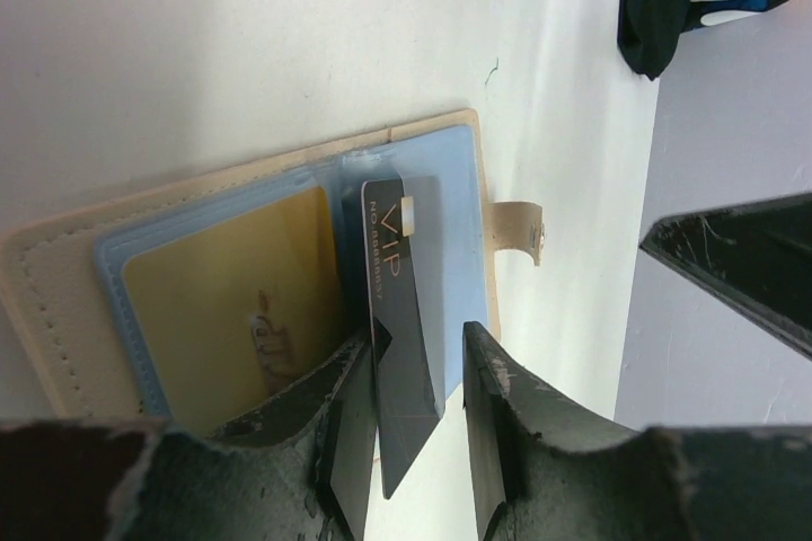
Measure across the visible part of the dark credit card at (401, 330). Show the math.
Actual size ≈ 8.8 cm
Opposite edges: (390, 181), (411, 462)
Apparent size = √((411 − 390)² + (462 − 181)²) = 282 px
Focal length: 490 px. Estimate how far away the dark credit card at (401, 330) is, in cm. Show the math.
Distance = focal length × actual size / apparent size = 490 × 8.8 / 282 = 15.3 cm
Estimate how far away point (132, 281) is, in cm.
9.0
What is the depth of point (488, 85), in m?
0.202
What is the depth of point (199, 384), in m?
0.103
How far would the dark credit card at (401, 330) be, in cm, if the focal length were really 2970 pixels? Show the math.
Distance = focal length × actual size / apparent size = 2970 × 8.8 / 282 = 92.7 cm
